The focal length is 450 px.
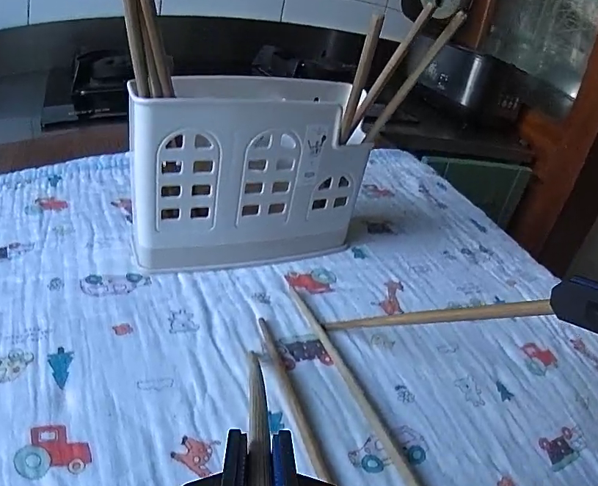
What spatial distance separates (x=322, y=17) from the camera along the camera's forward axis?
1202 millimetres

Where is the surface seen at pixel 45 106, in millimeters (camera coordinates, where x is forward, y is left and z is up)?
(686, 432, 260)

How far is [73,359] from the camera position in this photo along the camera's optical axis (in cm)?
25.8

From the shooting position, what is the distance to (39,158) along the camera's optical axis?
0.495 meters

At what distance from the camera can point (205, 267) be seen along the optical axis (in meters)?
0.363

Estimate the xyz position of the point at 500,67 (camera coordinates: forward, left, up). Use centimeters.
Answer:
(98.0, -49.1, 44.7)

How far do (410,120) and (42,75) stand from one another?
32.52 inches

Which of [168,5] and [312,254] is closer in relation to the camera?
[312,254]

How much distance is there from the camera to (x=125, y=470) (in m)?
0.205

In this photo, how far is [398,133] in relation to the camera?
0.874 m

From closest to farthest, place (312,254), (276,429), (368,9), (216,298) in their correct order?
(276,429), (216,298), (312,254), (368,9)

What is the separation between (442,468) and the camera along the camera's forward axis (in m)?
0.245

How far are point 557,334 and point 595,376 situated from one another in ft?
0.192

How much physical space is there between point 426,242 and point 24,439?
0.416 metres

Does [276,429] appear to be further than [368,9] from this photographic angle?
No

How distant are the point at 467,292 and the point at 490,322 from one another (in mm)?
38

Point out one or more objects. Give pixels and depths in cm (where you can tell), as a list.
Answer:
- white utensil holder [249, 179]: 33.4 cm
- chopstick [258, 443]

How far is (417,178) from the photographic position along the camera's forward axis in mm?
620
